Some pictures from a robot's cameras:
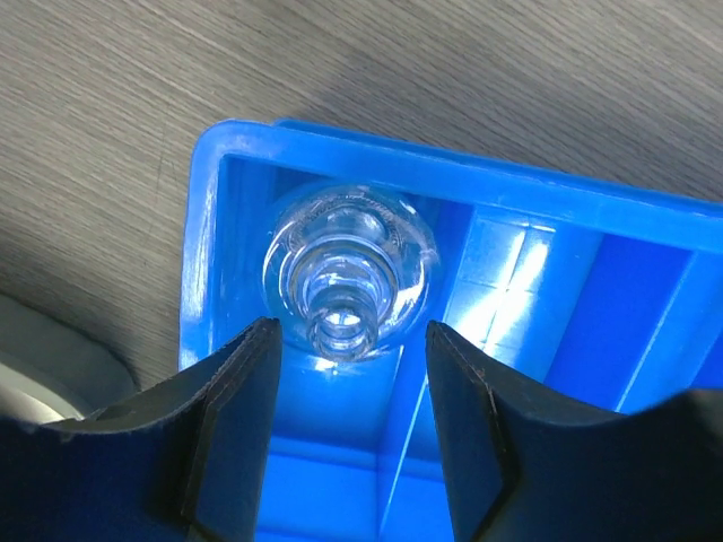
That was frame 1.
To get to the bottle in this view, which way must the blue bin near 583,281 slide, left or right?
left
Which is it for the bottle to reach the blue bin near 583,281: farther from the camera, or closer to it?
farther
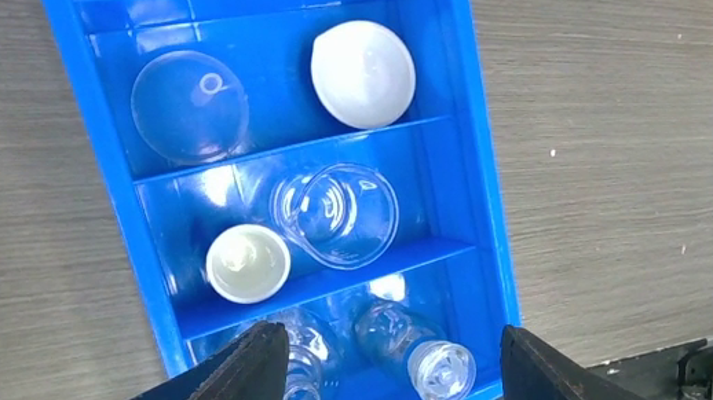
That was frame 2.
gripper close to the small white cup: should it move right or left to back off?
right
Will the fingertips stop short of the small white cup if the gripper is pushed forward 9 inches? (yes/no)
no
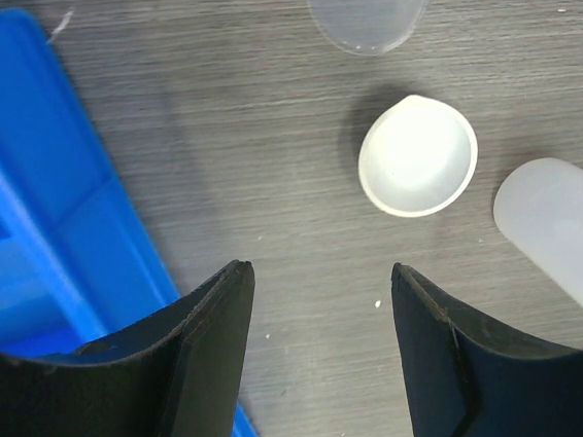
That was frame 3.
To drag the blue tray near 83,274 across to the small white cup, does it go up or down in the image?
up
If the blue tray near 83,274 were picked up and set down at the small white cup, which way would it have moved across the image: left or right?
right
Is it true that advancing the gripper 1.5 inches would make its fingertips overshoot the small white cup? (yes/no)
no
